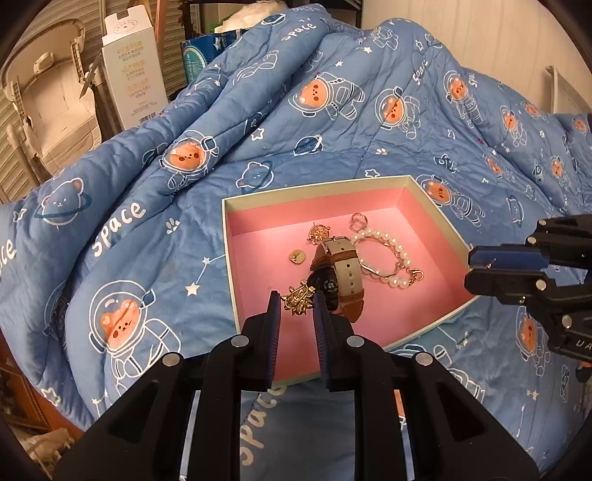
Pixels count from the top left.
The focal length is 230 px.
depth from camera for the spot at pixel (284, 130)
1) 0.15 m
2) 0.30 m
2
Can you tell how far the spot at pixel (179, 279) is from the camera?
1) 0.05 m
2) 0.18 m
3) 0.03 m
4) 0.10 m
2
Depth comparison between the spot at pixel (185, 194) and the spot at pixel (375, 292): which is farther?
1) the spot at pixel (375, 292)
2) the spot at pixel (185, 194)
2
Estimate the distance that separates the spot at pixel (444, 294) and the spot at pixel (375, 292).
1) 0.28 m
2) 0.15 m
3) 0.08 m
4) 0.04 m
3
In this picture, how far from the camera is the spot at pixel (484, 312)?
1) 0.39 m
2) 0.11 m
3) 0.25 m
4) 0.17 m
4
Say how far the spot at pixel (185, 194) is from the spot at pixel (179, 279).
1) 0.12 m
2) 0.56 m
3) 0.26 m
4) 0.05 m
1
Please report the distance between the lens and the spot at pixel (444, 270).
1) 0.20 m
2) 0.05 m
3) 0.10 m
1
